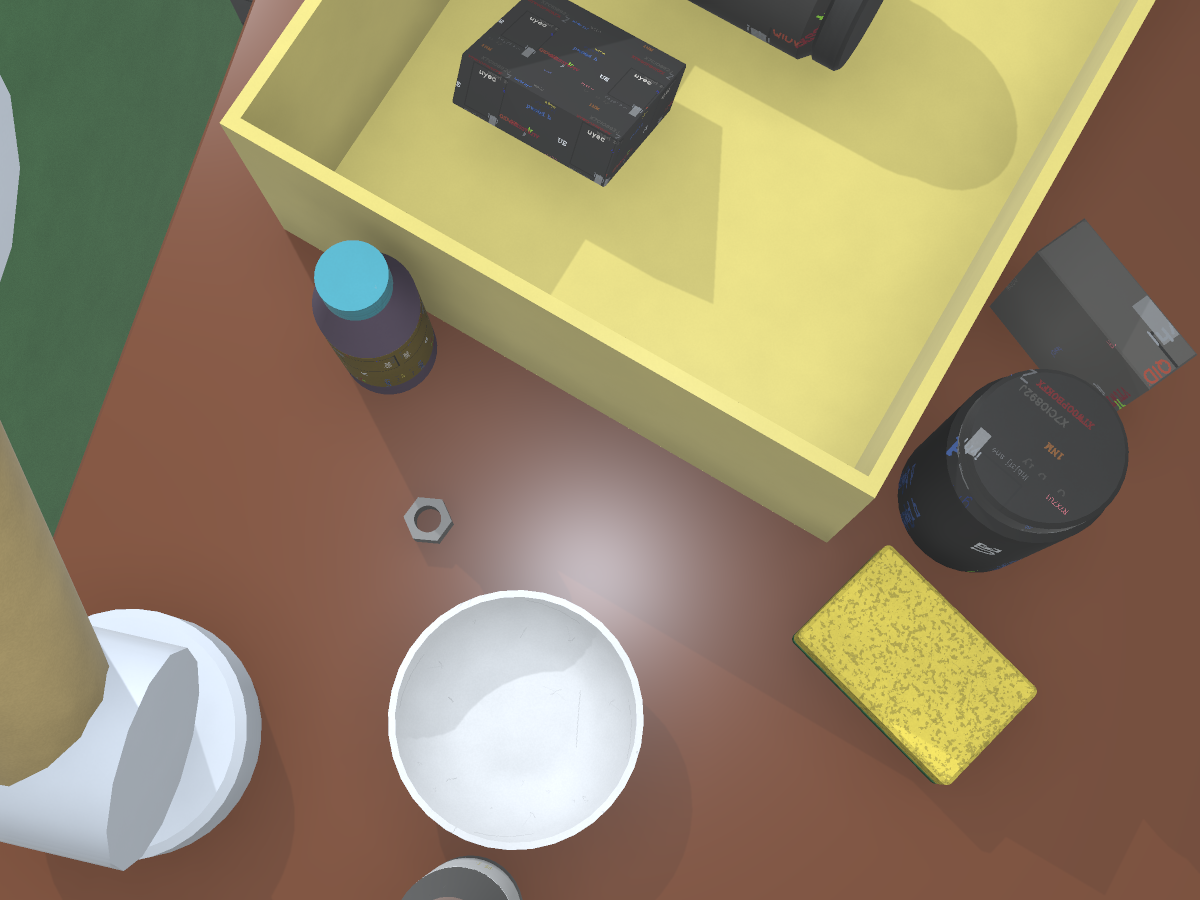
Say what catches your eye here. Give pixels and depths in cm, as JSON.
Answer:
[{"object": "bottle", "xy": [373, 317], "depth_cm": 59.0}, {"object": "box", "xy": [1091, 318], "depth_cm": 60.5}]

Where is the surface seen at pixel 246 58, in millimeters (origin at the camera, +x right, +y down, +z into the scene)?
(-176, -195, 714)

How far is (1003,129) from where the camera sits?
0.703 m

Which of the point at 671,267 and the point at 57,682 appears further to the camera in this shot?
the point at 671,267

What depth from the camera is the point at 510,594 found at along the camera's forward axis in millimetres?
629

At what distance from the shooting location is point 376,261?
22.80 inches

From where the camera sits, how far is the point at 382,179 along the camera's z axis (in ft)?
2.290

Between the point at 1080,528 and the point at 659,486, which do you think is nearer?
the point at 1080,528

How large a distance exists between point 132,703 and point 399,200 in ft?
0.973

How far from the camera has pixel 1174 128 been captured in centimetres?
70.6

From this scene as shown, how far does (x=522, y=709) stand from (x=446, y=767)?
0.042m

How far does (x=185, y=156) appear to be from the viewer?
1.465 m

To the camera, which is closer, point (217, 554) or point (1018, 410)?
point (1018, 410)

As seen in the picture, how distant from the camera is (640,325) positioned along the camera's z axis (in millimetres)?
683

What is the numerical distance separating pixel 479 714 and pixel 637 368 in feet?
0.601

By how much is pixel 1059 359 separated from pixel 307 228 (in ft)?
1.151

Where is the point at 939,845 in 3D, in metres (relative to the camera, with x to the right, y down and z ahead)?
(0.150, 0.175, 0.636)

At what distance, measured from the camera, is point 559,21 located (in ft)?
2.225
